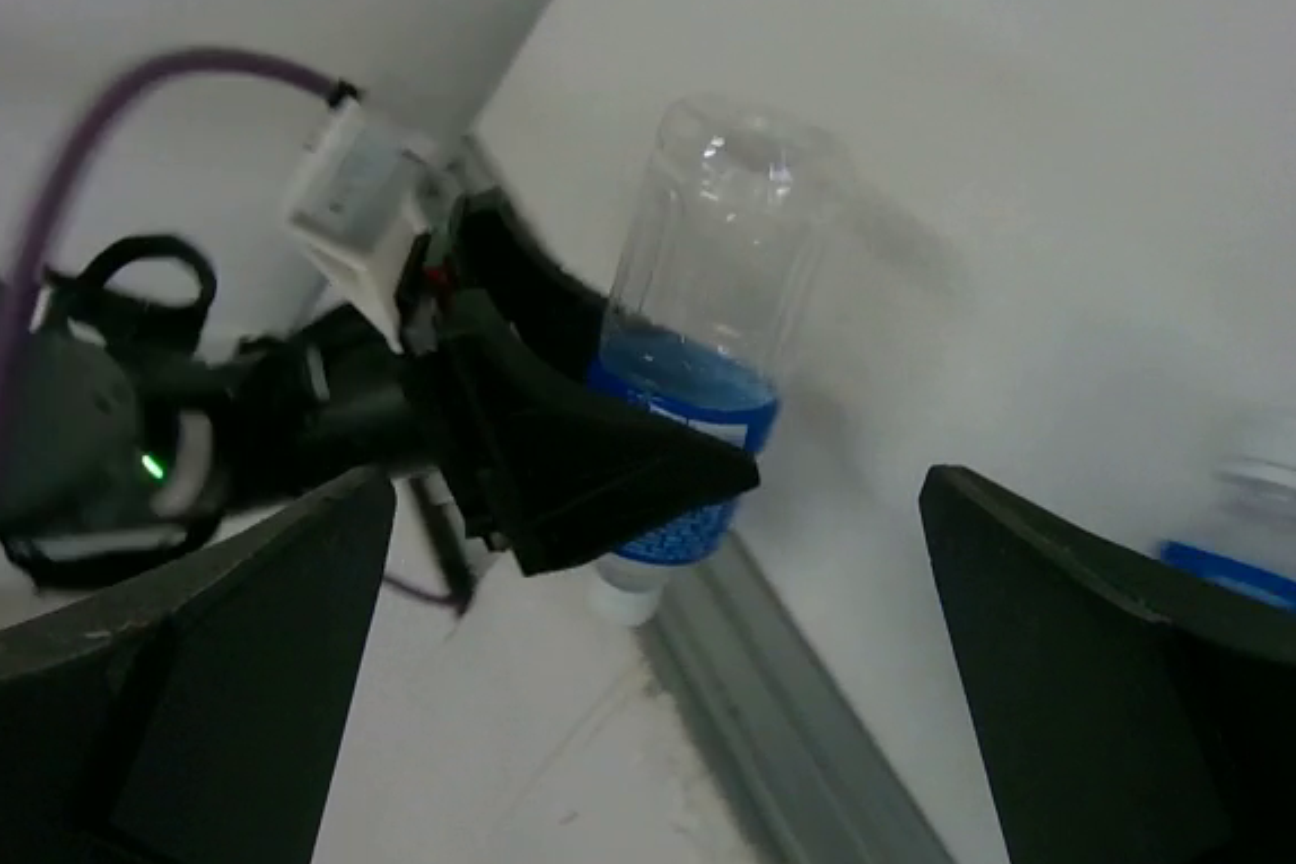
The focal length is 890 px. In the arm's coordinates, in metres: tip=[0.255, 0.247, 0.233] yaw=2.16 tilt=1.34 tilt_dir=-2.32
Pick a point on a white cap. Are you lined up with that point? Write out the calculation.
White cap: at (1294, 454)
Where the gripper would land, going straight down: (1137, 606)
Offset right in the image ≈ 0.063 m
Offset up in the image ≈ 0.033 m
Image right, in the arm's axes = (cos(yaw), sin(yaw)) = (cos(2.16), sin(2.16)) = (-0.556, 0.831)
Image up, in the arm's axes = (-sin(yaw), cos(yaw)) = (-0.831, -0.556)
Move = offset right × image right + offset up × image up = 0.063 × (-0.556, 0.831) + 0.033 × (-0.831, -0.556) = (-0.062, 0.034) m
Target = tip + move = (0.255, 0.247) + (-0.062, 0.034) = (0.193, 0.281) m
Length of the move = √((-0.062)² + 0.034²) = 0.071 m
Lined up (within 0.02 m)? 0.071 ≥ 0.02, so no
